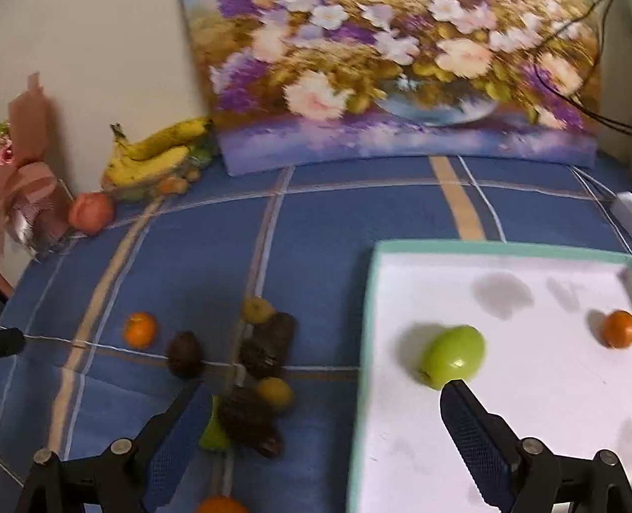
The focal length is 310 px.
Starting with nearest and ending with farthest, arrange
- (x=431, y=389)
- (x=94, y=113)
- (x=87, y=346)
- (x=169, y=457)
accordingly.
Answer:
(x=169, y=457), (x=431, y=389), (x=87, y=346), (x=94, y=113)

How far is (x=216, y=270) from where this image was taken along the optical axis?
30.6cm

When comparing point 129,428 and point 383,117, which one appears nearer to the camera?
point 129,428

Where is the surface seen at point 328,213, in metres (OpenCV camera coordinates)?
(0.014, -0.047, 0.331)

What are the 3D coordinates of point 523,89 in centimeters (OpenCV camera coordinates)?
(27.3, -23.9, 30.0)

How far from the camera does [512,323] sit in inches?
8.03

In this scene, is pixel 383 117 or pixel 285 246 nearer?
pixel 285 246

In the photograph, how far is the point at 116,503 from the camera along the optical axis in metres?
0.040

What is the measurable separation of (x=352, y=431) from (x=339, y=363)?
0.173 feet

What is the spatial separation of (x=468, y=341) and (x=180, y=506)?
0.780 ft

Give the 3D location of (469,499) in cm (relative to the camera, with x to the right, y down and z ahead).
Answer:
(9.6, 14.8, 12.7)

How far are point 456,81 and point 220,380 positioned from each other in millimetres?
427

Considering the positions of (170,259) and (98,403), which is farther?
(170,259)

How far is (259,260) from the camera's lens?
0.302 meters

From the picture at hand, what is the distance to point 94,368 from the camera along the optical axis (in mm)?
250

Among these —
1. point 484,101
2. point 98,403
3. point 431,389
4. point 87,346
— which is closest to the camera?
point 431,389

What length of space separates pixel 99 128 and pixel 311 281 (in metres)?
0.538

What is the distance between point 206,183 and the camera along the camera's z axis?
17.61 inches

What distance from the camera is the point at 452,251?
24.2 centimetres

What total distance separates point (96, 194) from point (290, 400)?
491 mm

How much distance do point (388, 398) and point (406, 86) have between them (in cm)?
35.6

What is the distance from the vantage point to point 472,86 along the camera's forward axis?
1.046 feet

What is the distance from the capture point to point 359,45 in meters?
0.316
